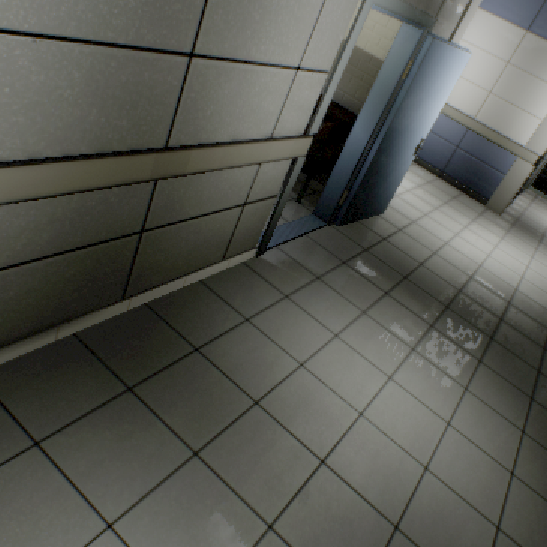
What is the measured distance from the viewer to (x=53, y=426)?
2.36 meters

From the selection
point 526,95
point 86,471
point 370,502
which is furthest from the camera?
point 526,95

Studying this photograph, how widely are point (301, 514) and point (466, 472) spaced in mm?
1232

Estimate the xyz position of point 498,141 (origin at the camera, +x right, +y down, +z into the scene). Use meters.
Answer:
(3.71, -2.18, 7.48)

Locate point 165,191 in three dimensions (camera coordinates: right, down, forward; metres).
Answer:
(-0.58, -0.46, 2.68)

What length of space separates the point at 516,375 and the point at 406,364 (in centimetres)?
121

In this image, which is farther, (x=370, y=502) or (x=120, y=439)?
(x=370, y=502)

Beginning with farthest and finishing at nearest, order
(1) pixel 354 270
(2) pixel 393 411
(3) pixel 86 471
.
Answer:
(1) pixel 354 270 > (2) pixel 393 411 > (3) pixel 86 471

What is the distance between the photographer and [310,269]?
4.26 metres

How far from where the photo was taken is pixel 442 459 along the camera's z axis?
301cm

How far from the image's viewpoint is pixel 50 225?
2.23 metres

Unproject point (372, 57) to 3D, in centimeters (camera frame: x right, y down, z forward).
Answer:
(111, -239, 512)

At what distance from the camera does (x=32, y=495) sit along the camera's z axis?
210 centimetres

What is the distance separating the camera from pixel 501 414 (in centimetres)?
358

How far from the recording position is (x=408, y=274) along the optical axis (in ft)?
15.9

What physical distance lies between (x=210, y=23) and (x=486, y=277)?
455 cm

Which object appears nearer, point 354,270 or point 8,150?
point 8,150

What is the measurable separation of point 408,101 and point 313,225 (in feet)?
4.97

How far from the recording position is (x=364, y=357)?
140 inches

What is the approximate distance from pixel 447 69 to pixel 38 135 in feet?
13.2

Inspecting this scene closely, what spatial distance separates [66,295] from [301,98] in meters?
1.88

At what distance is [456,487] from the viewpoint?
2.87 metres

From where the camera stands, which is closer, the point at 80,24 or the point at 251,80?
the point at 80,24
